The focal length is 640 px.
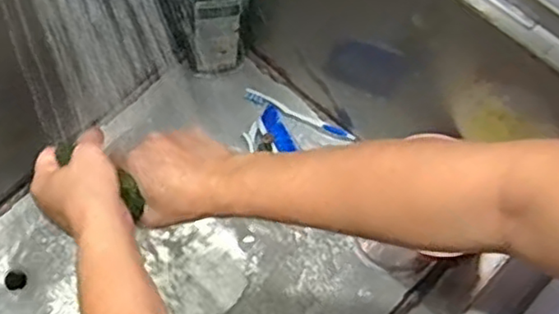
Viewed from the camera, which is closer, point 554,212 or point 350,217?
point 554,212

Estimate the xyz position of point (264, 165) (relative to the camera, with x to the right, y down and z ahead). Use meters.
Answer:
(-0.013, 0.007, 0.489)

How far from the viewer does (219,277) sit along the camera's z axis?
942 millimetres

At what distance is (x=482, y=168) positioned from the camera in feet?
1.338

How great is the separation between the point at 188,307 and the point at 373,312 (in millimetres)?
264

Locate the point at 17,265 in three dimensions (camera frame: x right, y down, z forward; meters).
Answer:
(-0.393, 0.164, 0.919)

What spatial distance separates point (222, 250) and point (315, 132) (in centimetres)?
23.9

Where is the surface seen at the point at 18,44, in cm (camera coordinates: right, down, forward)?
(-30.6, -13.2, 72.1)

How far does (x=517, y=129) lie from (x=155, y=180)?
0.429 metres

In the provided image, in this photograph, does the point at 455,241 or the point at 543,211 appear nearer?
the point at 543,211

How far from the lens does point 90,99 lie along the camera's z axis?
80.4 centimetres

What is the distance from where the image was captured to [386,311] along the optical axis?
0.948m

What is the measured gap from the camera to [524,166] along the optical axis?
1.289 feet

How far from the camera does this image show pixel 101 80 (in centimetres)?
79.3

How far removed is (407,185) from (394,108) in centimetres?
68.2

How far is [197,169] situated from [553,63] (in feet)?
1.206

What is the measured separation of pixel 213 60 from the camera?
3.327ft

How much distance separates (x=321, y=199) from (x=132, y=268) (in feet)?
0.457

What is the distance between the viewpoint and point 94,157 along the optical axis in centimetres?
47.7

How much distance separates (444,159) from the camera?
16.69 inches
